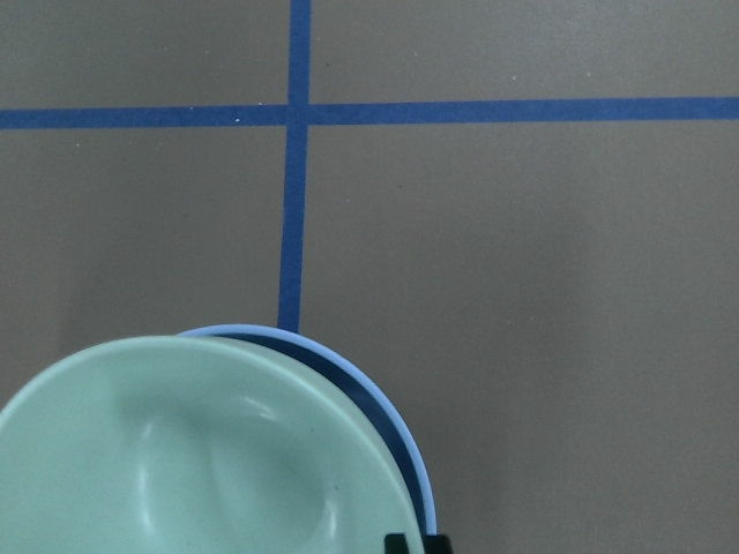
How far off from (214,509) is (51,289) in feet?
0.445

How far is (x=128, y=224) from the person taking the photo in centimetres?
25.4

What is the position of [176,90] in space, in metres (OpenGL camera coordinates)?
(-0.094, 0.089, -0.257)

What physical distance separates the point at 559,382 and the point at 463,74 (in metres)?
0.144

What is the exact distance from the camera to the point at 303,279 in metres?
0.243

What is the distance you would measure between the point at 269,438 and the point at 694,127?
8.68 inches

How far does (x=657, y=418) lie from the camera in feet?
0.734

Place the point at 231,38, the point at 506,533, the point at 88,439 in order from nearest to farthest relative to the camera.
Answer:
the point at 88,439
the point at 506,533
the point at 231,38

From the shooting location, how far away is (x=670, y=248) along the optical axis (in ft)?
0.751

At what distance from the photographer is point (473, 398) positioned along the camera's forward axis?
0.232 meters

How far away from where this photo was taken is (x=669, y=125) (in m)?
0.233

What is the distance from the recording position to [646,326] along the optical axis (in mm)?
227

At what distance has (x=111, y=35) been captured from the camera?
0.864 ft

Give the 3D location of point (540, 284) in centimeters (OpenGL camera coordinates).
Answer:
(7.5, -0.4, -23.3)

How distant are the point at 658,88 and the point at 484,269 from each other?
11.1 centimetres

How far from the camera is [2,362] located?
0.255 m

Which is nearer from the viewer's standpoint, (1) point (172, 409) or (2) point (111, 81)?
(1) point (172, 409)

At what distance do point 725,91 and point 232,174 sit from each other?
0.733ft

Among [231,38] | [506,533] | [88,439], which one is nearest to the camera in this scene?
[88,439]

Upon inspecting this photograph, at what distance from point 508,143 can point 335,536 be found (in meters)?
0.178

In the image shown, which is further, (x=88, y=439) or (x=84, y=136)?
(x=84, y=136)

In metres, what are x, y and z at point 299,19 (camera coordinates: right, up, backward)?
(-0.033, 0.122, -0.254)

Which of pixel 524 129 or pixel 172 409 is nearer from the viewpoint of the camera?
pixel 172 409
